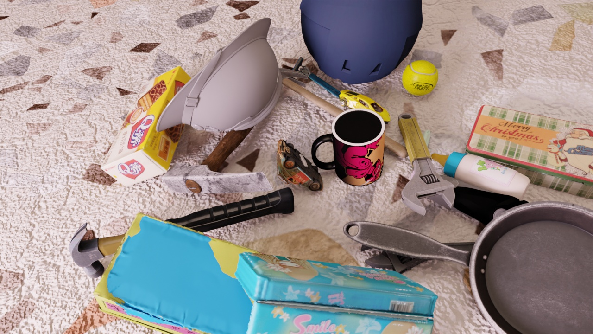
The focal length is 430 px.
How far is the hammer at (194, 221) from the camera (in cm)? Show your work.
Edges: (73, 261), (291, 188)
Real span parallel to the image plane ≈ 34.4 cm
Span in the image = √((291 − 73)² + (261 − 188)²) = 230 px
Distance = focal length × real span / span in the image = 430 × 34.4 / 230 = 64.3 cm
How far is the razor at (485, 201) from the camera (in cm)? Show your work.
Edges: (456, 186), (526, 203)
Real span parallel to the image plane ≈ 10.6 cm
Span in the image = √((526 − 456)² + (203 − 186)²) = 72 px
Distance = focal length × real span / span in the image = 430 × 10.6 / 72 = 63.3 cm
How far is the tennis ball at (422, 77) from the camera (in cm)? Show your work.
Edges: (402, 77), (438, 77)
Real span parallel to the image plane ≈ 6.9 cm
Span in the image = 438 − 402 = 36 px
Distance = focal length × real span / span in the image = 430 × 6.9 / 36 = 82.4 cm
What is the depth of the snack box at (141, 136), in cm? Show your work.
Edges: (183, 69), (123, 185)
Real span parallel to the image plane ≈ 24.4 cm
Span in the image = √((183 − 123)² + (185 − 69)²) = 131 px
Distance = focal length × real span / span in the image = 430 × 24.4 / 131 = 80.1 cm
